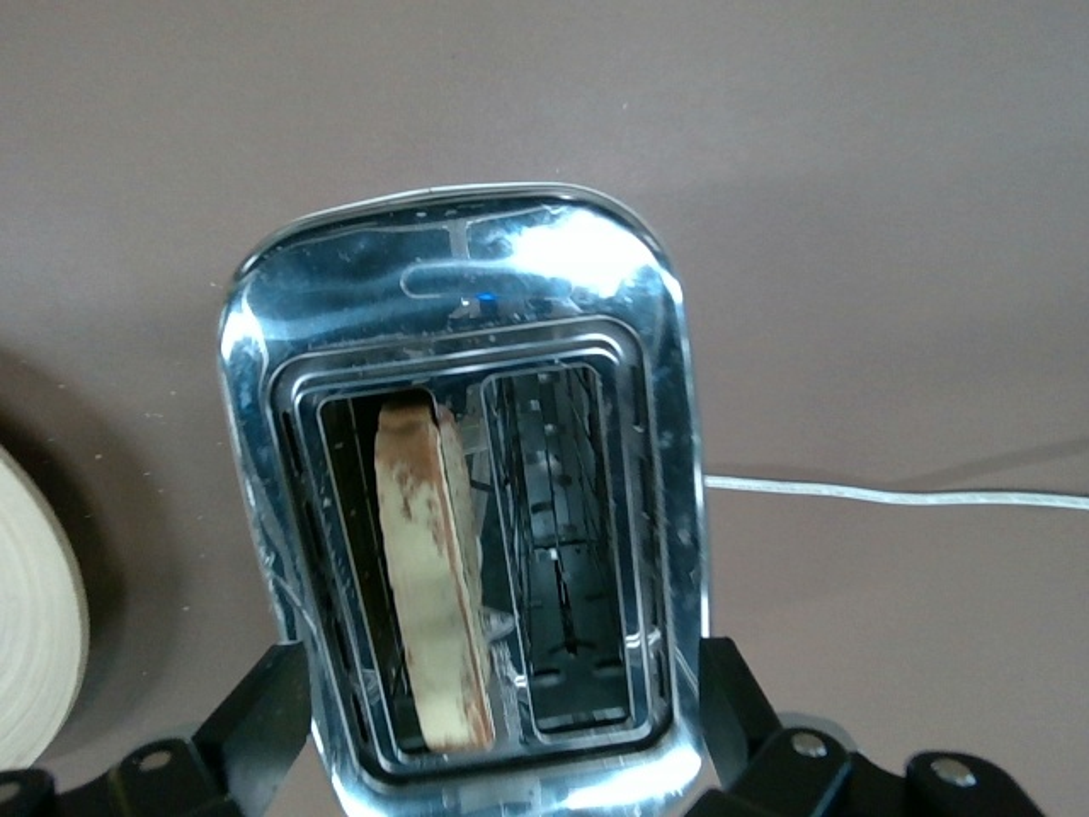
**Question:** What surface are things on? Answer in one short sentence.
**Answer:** They are on a plain greyish-brown surface.

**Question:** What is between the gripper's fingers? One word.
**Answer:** Toaster

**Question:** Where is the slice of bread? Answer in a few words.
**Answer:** In the toaster's left slot

**Question:** How long is the toast at pixel x=436, y=577? Measure in centimetres. Tell me briefly.
**Answer:** About 11 centimetres.

